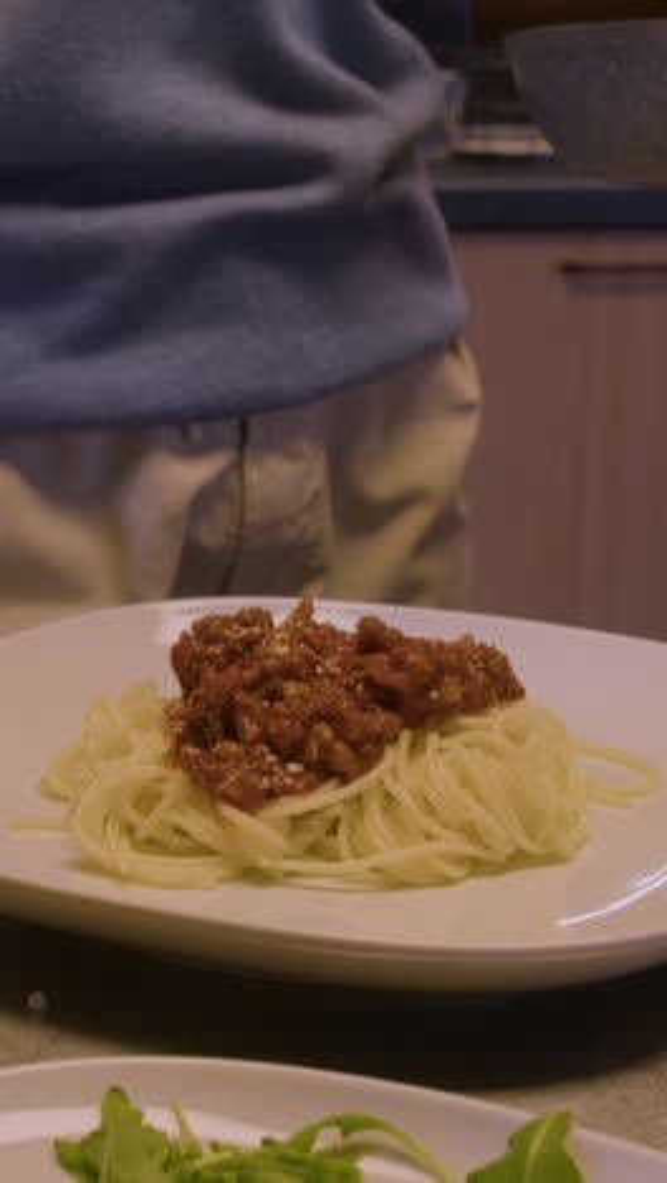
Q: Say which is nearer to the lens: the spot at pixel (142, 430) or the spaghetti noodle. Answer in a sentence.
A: From the camera's viewpoint, the closer of the spot at pixel (142, 430) and the spaghetti noodle is the spaghetti noodle.
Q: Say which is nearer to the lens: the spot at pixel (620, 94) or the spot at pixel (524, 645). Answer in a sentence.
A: From the camera's viewpoint, the closer of the spot at pixel (620, 94) and the spot at pixel (524, 645) is the spot at pixel (620, 94).
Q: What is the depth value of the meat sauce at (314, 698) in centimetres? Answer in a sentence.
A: The picture puts the meat sauce at (314, 698) at a depth of 87.4 cm.
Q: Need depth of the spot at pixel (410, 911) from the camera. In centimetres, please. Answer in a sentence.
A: The picture puts the spot at pixel (410, 911) at a depth of 79.7 cm.
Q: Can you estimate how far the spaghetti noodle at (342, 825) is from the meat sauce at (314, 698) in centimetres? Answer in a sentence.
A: The spaghetti noodle at (342, 825) lies at a distance from the meat sauce at (314, 698) of about 4.0 cm.
